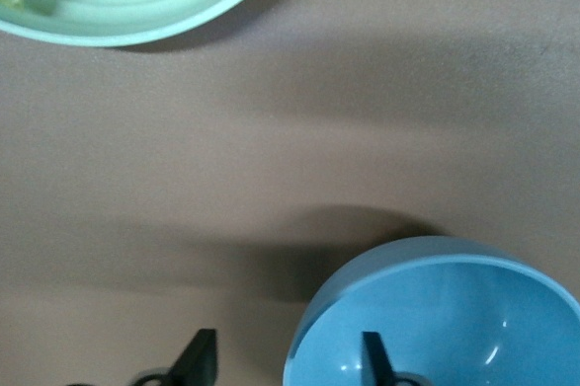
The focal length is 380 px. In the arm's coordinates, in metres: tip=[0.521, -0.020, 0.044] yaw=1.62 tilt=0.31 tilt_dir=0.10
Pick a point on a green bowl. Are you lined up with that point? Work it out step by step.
Green bowl: pixel (99, 11)
Going straight down, the gripper lands at: (288, 362)
Gap right in the image ~ -0.065 m
Gap up in the image ~ 0.138 m
Image right, in the arm's axes = (cos(yaw), sin(yaw)) = (cos(1.62), sin(1.62)) = (-0.049, 0.999)
Image up, in the arm's axes = (-sin(yaw), cos(yaw)) = (-0.999, -0.049)
Move = gap right * image right + gap up * image up = -0.065 * (-0.049, 0.999) + 0.138 * (-0.999, -0.049) = (-0.135, -0.072) m
Goal = tip + move = (0.521, -0.020) + (-0.135, -0.072) = (0.386, -0.092) m
Length of the move = sqrt((-0.135)**2 + (-0.072)**2) = 0.153 m
Lined up (within 0.02 m)? 0.153 >= 0.02, so no
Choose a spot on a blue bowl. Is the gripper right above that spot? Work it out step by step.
Blue bowl: pixel (465, 317)
Going straight down, the gripper lands at: (288, 362)
Gap right in the image ~ 0.097 m
Gap up in the image ~ -0.015 m (measured in the arm's xy plane; from this camera angle, the point appears above the landing spot)
Image right, in the arm's axes = (cos(yaw), sin(yaw)) = (cos(1.62), sin(1.62)) = (-0.049, 0.999)
Image up, in the arm's axes = (-sin(yaw), cos(yaw)) = (-0.999, -0.049)
Move = gap right * image right + gap up * image up = 0.097 * (-0.049, 0.999) + (-0.015) * (-0.999, -0.049) = (0.010, 0.098) m
Goal = tip + move = (0.521, -0.020) + (0.010, 0.098) = (0.531, 0.078) m
Length of the move = sqrt(0.010**2 + 0.098**2) = 0.099 m
Lined up (within 0.02 m)? 0.099 >= 0.02, so no
